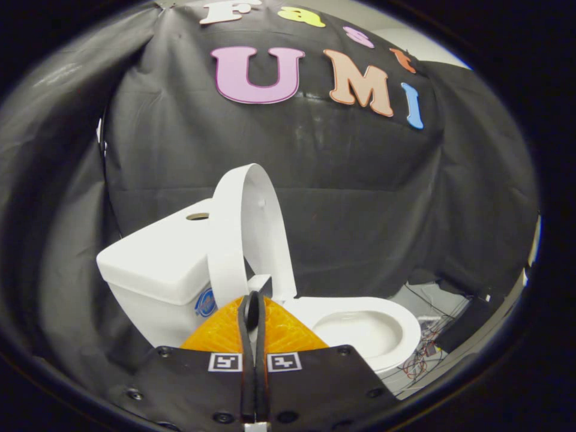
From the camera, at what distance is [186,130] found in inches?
19.31

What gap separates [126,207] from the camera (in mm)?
463

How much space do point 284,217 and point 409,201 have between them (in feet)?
2.21

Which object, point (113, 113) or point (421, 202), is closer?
point (113, 113)

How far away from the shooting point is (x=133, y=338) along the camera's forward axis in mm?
263

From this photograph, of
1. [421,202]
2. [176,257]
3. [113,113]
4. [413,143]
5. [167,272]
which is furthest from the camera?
[421,202]

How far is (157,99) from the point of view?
418 millimetres

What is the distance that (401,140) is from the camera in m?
0.72

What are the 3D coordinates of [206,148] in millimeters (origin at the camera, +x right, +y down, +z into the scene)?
(-239, -240, 530)

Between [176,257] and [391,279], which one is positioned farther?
[391,279]

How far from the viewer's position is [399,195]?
2.711ft

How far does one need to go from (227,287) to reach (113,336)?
42.1 cm

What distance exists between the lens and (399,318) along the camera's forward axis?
40.9 centimetres

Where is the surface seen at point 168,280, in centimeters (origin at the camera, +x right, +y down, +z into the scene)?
(-9.4, 6.0, 12.9)

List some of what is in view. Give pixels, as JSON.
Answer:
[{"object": "dark box", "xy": [466, 324]}, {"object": "lid", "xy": [247, 231]}]

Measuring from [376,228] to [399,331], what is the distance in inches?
21.16

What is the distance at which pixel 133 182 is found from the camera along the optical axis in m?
0.46

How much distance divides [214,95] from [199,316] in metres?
0.66
